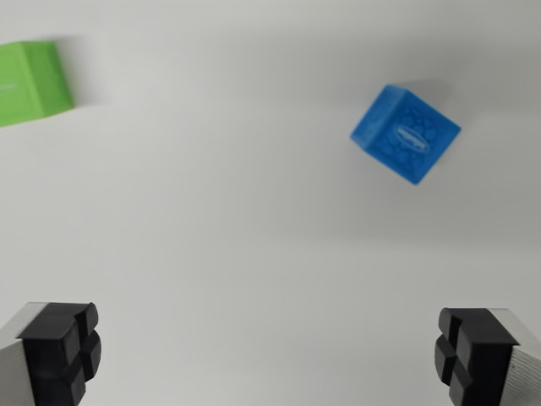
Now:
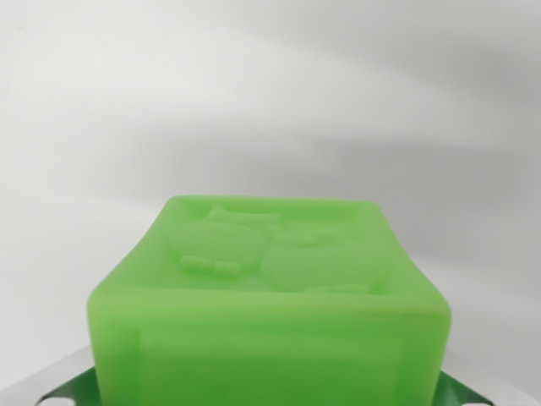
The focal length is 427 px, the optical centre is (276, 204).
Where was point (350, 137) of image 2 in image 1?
[56, 34]
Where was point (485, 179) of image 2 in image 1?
[141, 42]
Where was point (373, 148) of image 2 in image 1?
[71, 38]
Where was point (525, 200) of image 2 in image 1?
[169, 50]
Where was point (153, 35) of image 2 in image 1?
out of view
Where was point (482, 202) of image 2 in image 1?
[146, 57]
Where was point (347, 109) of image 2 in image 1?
[48, 19]
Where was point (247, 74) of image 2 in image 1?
out of view
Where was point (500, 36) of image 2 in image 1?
out of view
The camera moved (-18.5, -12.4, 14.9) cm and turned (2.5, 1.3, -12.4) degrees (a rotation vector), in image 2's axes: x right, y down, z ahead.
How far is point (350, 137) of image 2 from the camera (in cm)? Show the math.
Match in image 1: (56, 34)
Lens distortion: small
With the camera's turn undone = (56, 34) rotated by (-2.5, -1.3, 12.4) degrees = (87, 10)
Parallax in x = 87 - 350 = -263 px
Pixels from centre = 87 - 276 = -189 px
Depth = (focal length · move right - pixels from centre · move ahead) / parallax = (427 · (-18.5) - (-189) · 14.9) / (-263) = (-7899.5 - (-2816.1)) / (-263) = -5083.4 / (-263) = 19.3 cm
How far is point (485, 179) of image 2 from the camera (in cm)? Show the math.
Match in image 1: (141, 42)
Lens distortion: small
With the camera's turn undone = (141, 42) rotated by (-2.5, -1.3, 12.4) degrees = (168, 36)
Parallax in x = 168 - 485 = -317 px
Pixels from centre = 168 - 276 = -108 px
Depth = (focal length · move right - pixels from centre · move ahead) / parallax = (427 · (-18.5) - (-108) · 14.9) / (-317) = (-7899.5 - (-1609.2)) / (-317) = -6290.3 / (-317) = 19.8 cm
